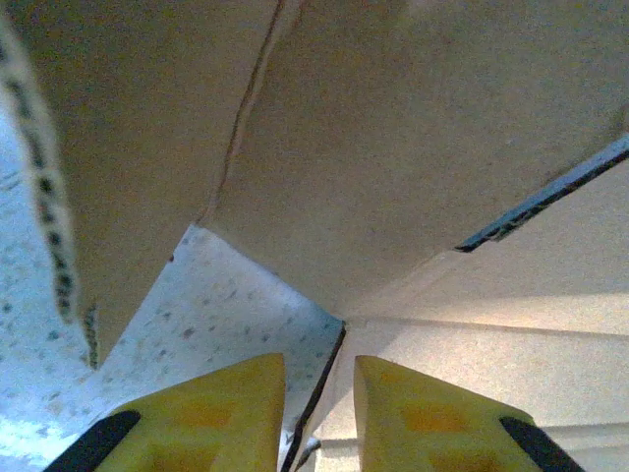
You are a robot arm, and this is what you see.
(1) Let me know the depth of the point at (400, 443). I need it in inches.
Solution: About 2.2 inches
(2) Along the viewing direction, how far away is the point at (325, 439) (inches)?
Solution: About 5.4 inches
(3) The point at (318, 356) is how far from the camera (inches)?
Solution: About 5.2 inches
